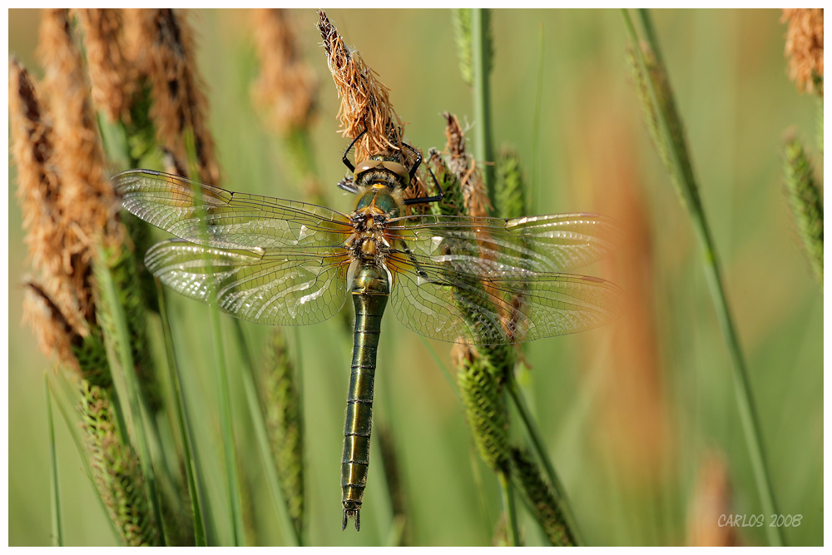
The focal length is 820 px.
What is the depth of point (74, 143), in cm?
10.5
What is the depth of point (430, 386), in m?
0.183
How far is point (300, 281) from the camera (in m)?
0.125
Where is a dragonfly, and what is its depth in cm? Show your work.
Pixel: (374, 269)
Endpoints: (125, 206), (620, 302)
Size in the image = √((620 − 125)² + (302 − 206)²) = 504 px
Actual size ≈ 7.1 cm
Distance from the camera = focal length × actual size / size in the image = 820 × 7.1 / 504 = 11.6 cm
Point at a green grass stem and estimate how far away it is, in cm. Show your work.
Pixel: (710, 250)
Endpoints: (639, 13), (780, 542)
Size in the image = √((780 − 639)² + (542 − 13)²) = 547 px
Actual size ≈ 7.5 cm
Distance from the camera = focal length × actual size / size in the image = 820 × 7.5 / 547 = 11.2 cm
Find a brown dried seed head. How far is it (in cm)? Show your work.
Pixel: (76, 159)
Endpoints: (58, 9), (93, 319)
Size in the image = √((93 − 58)² + (319 − 9)²) = 312 px
Actual size ≈ 4.0 cm
Distance from the camera = focal length × actual size / size in the image = 820 × 4.0 / 312 = 10.5 cm
